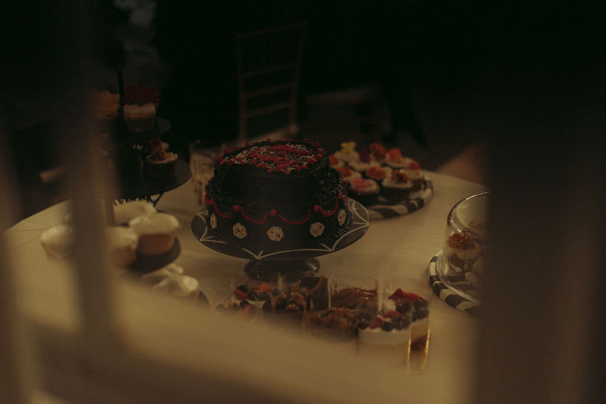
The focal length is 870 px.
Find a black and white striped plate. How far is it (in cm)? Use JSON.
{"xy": [402, 204], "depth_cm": 176.4}
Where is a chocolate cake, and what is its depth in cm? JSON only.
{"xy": [276, 197], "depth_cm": 147.0}
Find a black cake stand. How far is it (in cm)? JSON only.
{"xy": [283, 255], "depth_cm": 142.6}
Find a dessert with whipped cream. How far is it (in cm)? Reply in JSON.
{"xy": [386, 334], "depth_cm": 123.8}
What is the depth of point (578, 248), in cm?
69.3
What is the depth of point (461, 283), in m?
1.424
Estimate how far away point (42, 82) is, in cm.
79.9
